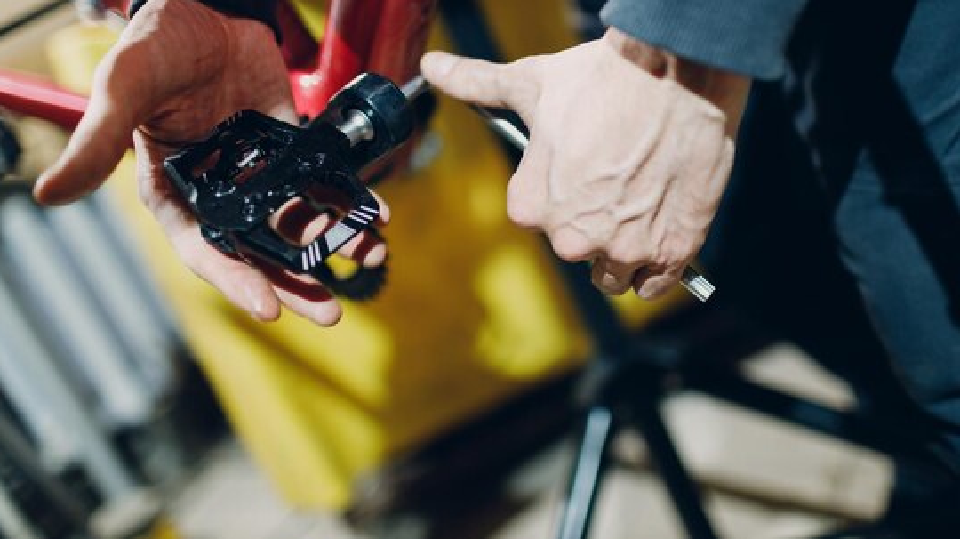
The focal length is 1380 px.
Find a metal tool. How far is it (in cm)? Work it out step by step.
Position in the image: (521, 146)
Opposite edges: (418, 75), (710, 292)
Span in the image = sqrt((710 - 418)^2 + (292 - 75)^2) = 364 px
True span: about 18.6 cm
Distance from the camera = focal length * true span / span in the image = 1380 * 18.6 / 364 = 70.5 cm
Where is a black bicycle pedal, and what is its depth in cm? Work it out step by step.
Position in the image: (292, 173)
Opposite edges: (196, 217), (411, 132)
Span in the image = sqrt((411 - 196)^2 + (217 - 132)^2) = 231 px
True span: about 11.3 cm
Distance from the camera = focal length * true span / span in the image = 1380 * 11.3 / 231 = 67.5 cm
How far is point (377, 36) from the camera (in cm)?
78.8
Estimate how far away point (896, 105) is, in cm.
73.5
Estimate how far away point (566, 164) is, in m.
0.643
